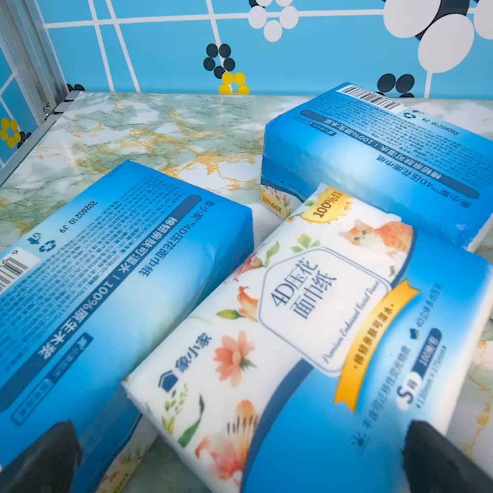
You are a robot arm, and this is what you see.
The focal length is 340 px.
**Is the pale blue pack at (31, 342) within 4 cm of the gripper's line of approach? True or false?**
False.

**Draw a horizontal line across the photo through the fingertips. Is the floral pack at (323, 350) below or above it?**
Above.

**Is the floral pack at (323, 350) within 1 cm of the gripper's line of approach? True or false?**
False.

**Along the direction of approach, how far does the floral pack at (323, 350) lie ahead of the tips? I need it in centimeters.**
2.7

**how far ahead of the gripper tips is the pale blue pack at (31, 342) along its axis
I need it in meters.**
0.034

